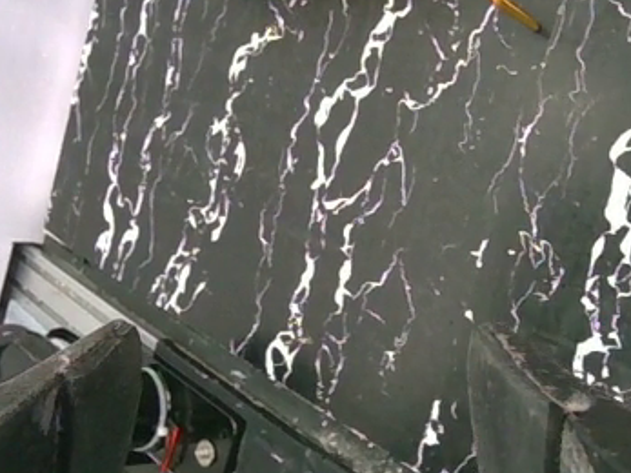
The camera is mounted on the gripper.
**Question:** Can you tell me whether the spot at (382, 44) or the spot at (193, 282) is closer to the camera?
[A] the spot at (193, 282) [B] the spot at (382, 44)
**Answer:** B

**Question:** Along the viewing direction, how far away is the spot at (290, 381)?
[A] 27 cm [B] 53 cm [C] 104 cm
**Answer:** B

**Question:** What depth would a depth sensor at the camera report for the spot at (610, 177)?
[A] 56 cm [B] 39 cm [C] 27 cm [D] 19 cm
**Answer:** B

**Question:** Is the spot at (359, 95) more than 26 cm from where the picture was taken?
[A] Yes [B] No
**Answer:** A

